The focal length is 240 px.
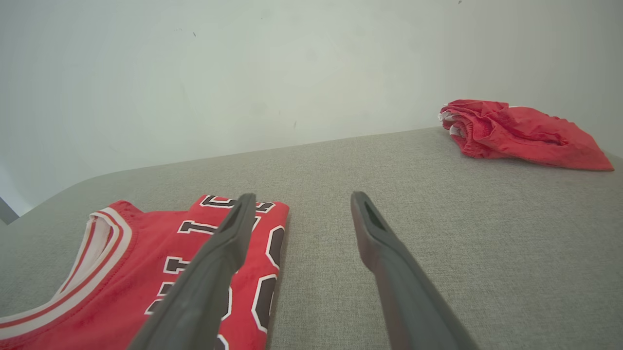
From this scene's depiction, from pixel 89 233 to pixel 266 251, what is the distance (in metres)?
0.198

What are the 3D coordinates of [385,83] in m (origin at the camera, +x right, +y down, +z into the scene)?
(0.175, -0.259, 0.563)

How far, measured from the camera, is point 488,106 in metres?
0.299

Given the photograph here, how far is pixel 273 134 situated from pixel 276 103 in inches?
3.18

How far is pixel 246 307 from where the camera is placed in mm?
166

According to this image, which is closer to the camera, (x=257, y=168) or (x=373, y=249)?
(x=373, y=249)

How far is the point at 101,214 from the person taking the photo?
0.832 ft

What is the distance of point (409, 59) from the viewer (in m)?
0.535

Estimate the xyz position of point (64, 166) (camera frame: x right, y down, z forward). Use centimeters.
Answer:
(-79.4, -8.6, 74.5)

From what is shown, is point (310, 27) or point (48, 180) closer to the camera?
point (310, 27)

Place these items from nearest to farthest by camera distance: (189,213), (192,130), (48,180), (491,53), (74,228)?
1. (189,213)
2. (74,228)
3. (491,53)
4. (192,130)
5. (48,180)

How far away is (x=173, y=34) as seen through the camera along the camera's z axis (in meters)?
0.547

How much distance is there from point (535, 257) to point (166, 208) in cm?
37.7

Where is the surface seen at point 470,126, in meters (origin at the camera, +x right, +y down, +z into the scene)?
(0.203, -0.085, 0.303)

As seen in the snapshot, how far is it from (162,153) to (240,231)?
752 mm

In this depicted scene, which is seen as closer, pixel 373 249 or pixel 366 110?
pixel 373 249

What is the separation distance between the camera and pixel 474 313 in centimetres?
15.5

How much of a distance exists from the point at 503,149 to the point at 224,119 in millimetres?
600

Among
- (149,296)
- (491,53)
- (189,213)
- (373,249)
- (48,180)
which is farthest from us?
(48,180)

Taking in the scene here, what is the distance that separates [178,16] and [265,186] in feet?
1.646

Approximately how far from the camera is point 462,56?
521 mm

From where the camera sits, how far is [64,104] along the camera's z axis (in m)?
0.645

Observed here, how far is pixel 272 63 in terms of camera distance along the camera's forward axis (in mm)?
563
